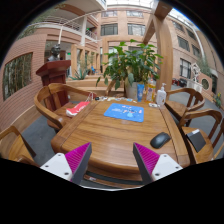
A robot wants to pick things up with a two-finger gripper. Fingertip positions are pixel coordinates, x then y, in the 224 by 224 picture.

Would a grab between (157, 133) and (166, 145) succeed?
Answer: Yes

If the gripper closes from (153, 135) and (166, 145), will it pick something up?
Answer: Yes

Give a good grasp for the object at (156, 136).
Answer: [[155, 135], [166, 144]]

